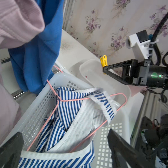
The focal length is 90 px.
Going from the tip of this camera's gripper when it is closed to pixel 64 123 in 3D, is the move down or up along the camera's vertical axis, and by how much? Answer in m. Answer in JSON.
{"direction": "down", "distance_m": 0.058}

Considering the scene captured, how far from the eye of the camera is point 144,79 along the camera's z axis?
0.275m

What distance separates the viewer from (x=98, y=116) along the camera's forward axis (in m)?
0.319

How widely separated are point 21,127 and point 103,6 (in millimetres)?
705

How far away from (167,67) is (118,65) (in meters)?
0.117

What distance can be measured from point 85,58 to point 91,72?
0.118 m

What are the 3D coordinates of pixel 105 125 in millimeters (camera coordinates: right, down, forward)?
(64, 123, 321)

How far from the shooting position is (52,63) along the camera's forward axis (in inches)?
7.42

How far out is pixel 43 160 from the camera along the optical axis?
0.191 m

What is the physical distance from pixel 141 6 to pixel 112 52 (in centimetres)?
24.4

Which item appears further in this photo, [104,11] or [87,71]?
[104,11]

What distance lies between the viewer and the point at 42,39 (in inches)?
5.03

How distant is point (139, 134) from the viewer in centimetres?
43.9

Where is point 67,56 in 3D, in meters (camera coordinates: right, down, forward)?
(-0.099, -0.149, 0.543)

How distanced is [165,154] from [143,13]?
1.927ft

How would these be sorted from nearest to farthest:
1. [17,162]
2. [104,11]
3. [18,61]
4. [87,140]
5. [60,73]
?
1. [17,162]
2. [18,61]
3. [87,140]
4. [60,73]
5. [104,11]

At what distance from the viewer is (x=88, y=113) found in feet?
0.985

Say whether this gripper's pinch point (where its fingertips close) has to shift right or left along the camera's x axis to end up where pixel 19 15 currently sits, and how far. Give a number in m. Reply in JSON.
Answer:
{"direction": "left", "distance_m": 0.038}

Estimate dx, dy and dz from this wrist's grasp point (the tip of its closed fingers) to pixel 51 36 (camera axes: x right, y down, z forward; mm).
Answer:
(-26, -109, 25)

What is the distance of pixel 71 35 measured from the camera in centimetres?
77.8

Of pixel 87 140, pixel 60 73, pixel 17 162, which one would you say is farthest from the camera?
pixel 60 73

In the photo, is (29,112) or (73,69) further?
(73,69)

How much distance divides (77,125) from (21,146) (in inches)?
8.20

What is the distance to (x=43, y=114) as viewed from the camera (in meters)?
0.286

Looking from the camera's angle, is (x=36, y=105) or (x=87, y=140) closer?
(x=36, y=105)

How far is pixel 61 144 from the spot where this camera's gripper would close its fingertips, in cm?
17.9

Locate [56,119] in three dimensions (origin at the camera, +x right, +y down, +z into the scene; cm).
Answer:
(-8.1, 9.6, 26.7)
